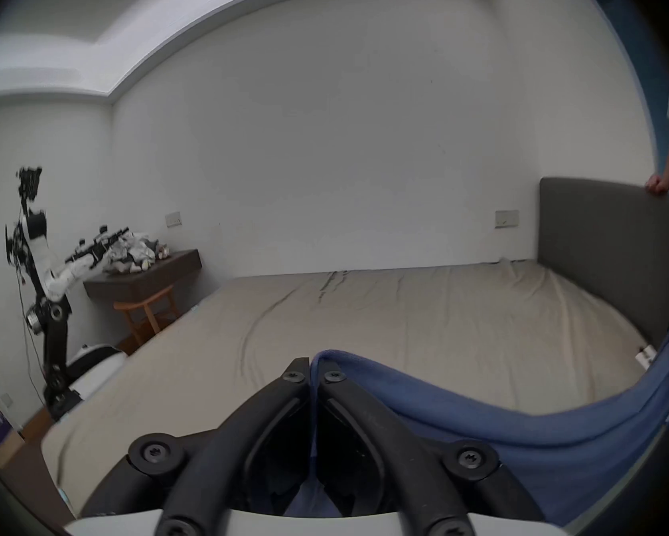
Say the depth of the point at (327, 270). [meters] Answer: 1.316
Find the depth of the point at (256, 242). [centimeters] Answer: 132.2
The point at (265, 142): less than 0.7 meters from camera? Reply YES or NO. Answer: NO.
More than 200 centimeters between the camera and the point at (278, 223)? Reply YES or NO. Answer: NO.
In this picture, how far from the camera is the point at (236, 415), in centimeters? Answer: 5.9
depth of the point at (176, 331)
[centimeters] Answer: 83.0
